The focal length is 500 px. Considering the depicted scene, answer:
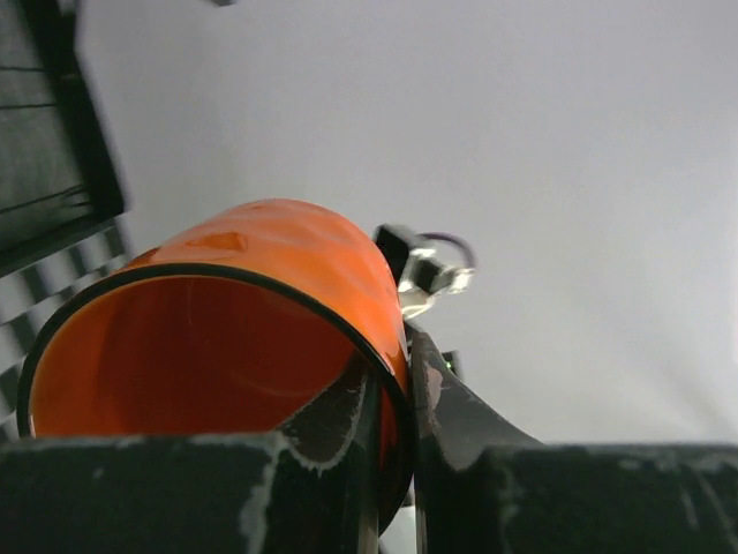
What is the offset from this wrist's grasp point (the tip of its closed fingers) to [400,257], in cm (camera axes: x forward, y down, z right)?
(20.8, -3.3, 1.5)

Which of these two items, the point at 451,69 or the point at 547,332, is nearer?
the point at 451,69

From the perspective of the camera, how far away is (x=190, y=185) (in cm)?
74.0

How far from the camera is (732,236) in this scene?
2.408 ft

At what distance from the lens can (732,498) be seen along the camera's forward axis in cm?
3.0

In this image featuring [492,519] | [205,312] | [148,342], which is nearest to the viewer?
[492,519]

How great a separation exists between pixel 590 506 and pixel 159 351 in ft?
0.54

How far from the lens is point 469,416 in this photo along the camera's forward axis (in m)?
0.08

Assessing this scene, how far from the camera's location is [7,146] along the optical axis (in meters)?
0.50

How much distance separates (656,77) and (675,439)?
23.33 inches

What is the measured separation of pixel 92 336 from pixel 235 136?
0.63m

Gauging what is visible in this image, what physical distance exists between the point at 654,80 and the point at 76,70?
0.74m

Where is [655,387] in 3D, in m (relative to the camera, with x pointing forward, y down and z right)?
(0.797, 0.184, 0.479)

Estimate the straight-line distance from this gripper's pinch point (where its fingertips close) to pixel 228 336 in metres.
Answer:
0.07

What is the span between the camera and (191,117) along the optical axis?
718 millimetres

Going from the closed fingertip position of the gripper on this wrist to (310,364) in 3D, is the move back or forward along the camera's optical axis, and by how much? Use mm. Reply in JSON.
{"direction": "forward", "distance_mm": 42}

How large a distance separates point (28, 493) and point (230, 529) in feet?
0.05

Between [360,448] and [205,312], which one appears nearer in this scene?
[360,448]

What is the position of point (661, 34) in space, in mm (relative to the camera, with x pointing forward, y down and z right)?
(671, -342, 412)

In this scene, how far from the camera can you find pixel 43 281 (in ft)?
1.64

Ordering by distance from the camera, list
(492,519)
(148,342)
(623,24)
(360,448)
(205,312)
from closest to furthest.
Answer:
(492,519) → (360,448) → (148,342) → (205,312) → (623,24)

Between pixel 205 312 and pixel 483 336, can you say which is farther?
pixel 483 336

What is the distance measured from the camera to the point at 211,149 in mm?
728

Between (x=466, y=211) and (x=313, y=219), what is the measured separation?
608 mm

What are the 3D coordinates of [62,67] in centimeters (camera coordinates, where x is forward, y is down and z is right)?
(56.0, -22.7, -33.1)

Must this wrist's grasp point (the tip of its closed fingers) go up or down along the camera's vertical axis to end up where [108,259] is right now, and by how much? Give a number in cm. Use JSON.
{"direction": "up", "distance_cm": 4.0}

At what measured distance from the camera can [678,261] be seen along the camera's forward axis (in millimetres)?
746
